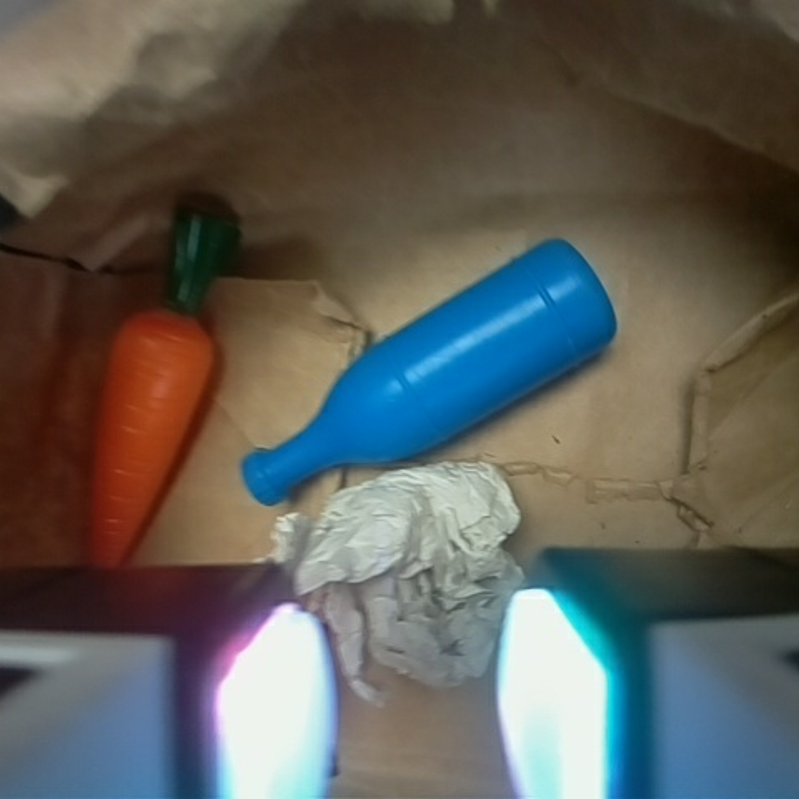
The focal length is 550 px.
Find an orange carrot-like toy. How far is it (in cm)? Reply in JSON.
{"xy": [162, 362], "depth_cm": 16.5}
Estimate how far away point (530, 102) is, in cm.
13.6
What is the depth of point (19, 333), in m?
0.156
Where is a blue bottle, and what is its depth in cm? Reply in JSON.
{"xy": [531, 320], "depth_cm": 13.7}
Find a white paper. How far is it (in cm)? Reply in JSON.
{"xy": [405, 591], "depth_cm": 13.7}
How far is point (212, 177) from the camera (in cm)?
15.7
